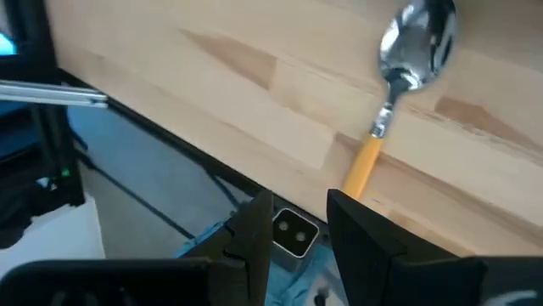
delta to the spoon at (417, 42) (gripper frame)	Right: 0.08 meters, up: 0.06 meters, forward: 0.09 meters
